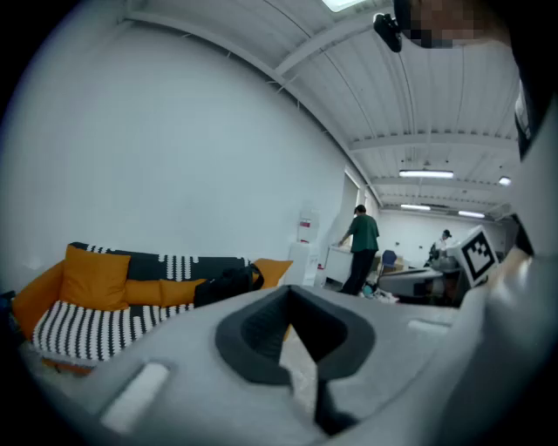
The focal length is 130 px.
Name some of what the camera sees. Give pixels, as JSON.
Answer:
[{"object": "backpack", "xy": [225, 285]}]

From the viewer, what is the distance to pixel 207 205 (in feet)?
3.836

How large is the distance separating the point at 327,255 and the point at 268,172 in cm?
214.6

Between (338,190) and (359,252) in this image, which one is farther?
(338,190)

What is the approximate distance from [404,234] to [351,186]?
3806 mm

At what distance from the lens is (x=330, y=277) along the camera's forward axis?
8.519 feet

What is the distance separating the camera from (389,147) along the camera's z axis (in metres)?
2.040

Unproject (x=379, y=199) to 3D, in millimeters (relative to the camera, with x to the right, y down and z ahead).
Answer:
(4256, -1003, 5052)

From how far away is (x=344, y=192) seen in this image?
3191 mm

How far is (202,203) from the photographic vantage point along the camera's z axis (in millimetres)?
1135

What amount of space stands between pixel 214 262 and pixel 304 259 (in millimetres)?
1146

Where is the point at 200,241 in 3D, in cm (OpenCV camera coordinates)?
(-80.7, 19.5, 114.3)

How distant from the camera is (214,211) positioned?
1.222 m

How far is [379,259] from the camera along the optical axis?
3.842 meters

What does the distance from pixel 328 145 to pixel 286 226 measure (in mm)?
1991

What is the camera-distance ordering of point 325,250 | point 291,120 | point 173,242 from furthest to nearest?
point 325,250
point 291,120
point 173,242

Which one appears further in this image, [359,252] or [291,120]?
[359,252]

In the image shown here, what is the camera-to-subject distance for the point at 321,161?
233.3cm
